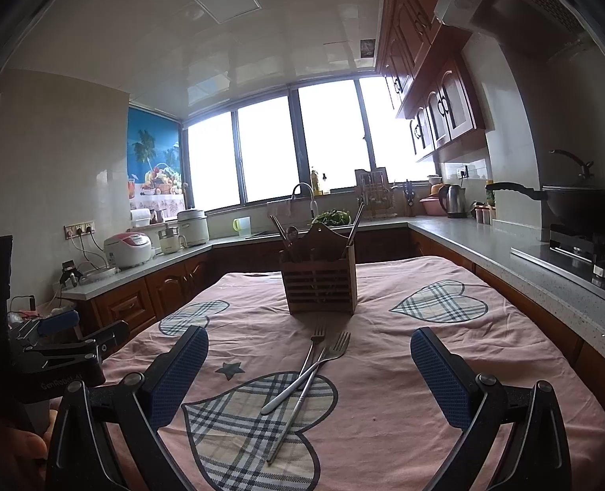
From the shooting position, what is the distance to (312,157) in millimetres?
2261

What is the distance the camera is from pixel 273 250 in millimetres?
1676

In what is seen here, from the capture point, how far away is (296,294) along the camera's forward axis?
50.5 cm

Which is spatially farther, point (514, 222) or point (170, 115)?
point (170, 115)

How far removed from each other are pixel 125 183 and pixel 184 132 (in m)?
1.215

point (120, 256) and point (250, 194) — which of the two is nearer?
point (120, 256)

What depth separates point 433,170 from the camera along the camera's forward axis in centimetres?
199.7

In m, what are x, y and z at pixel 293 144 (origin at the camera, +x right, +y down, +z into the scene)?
(-0.093, -1.001, 2.280)

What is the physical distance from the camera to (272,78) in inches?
76.77

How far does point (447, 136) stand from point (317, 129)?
1387 millimetres

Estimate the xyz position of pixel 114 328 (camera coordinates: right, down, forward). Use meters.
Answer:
(-0.148, 0.063, 0.141)

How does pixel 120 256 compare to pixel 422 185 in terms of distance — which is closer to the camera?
pixel 120 256

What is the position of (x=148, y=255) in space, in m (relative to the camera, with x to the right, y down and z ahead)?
(-0.983, 0.051, 1.334)

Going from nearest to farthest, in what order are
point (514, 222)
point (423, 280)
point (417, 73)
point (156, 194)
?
point (423, 280) → point (514, 222) → point (417, 73) → point (156, 194)

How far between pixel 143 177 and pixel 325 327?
2.229 meters

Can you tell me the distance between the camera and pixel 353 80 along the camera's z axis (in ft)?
6.591

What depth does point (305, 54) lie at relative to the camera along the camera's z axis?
1.582 metres

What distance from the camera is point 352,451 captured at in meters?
0.164

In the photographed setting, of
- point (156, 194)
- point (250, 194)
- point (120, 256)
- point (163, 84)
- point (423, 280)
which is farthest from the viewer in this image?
point (250, 194)

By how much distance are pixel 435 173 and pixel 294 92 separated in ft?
5.307

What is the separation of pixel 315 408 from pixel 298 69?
8.052 ft

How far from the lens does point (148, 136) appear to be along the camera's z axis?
187.1 cm

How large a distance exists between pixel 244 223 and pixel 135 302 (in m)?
1.196
